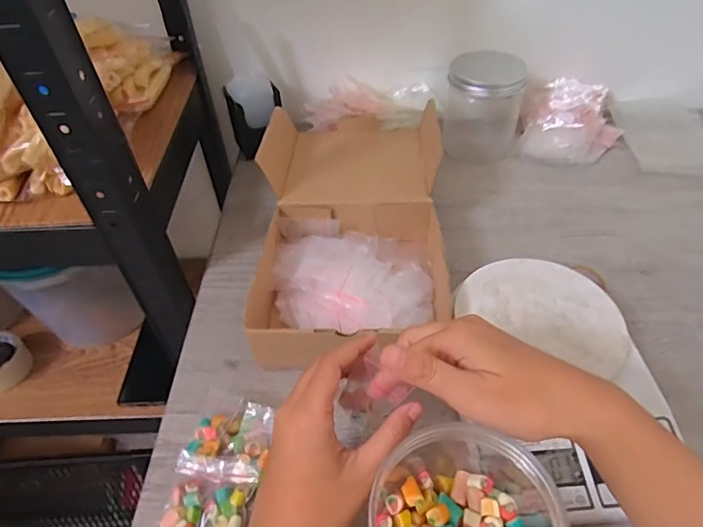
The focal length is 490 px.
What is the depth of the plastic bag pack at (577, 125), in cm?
62.4
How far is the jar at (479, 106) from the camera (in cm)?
60.3
